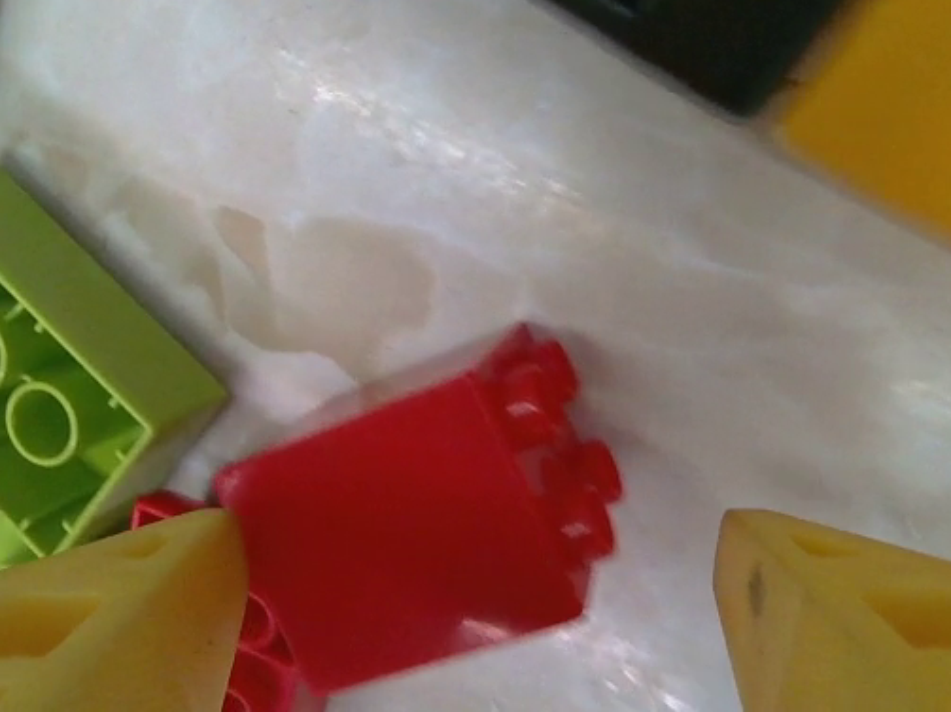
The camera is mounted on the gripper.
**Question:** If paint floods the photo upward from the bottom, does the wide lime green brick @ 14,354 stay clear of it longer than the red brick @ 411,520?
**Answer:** yes

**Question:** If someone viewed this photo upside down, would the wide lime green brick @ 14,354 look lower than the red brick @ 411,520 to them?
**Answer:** yes

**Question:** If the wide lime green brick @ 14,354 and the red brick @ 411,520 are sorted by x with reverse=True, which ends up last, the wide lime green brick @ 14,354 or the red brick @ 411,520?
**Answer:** the wide lime green brick

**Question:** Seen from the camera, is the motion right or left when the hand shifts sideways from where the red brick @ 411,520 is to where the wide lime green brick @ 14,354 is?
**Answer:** left

